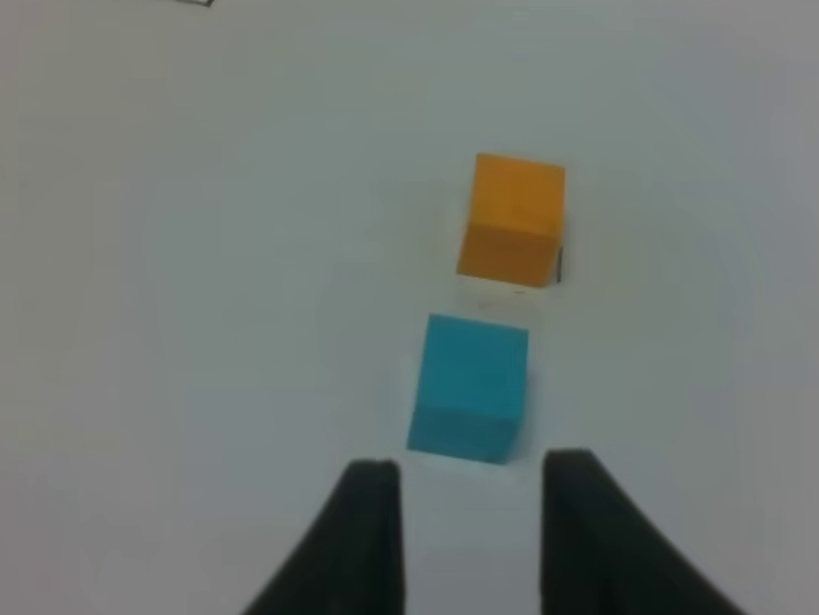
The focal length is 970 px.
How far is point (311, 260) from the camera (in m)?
0.429
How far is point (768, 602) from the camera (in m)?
0.359
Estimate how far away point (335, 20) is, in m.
0.525
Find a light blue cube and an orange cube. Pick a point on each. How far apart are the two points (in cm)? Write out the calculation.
Light blue cube: pixel (467, 388), depth: about 36.1 cm
Orange cube: pixel (514, 220), depth: about 40.9 cm
Gap across the image: about 6.8 cm
Depth gap = 40.9 - 36.1 = 4.8 cm
Distance = sqrt(gap across the image^2 + depth gap^2) = sqrt(6.8^2 + 4.8^2) = 8.3 cm
